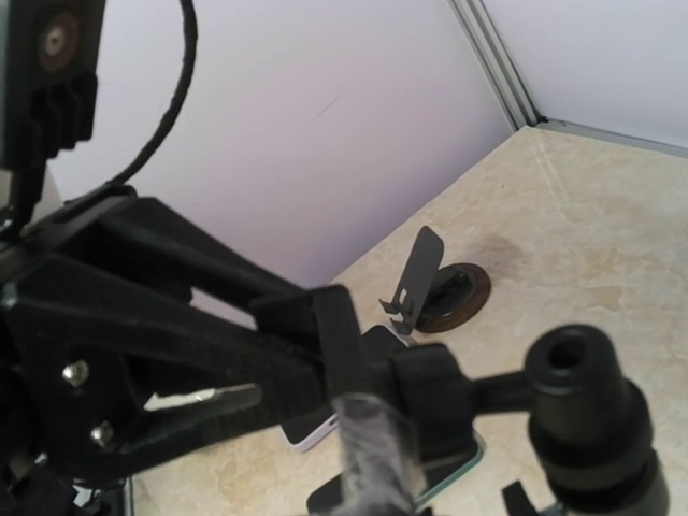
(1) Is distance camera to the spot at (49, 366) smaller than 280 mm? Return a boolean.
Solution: true
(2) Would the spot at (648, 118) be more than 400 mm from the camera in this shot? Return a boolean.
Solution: true
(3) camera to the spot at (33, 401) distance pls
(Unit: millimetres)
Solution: 132 mm
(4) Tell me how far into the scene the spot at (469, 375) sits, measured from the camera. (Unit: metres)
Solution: 0.464 m
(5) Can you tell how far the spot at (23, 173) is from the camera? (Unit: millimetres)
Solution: 137 mm
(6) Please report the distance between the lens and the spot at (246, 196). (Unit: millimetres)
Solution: 697 mm
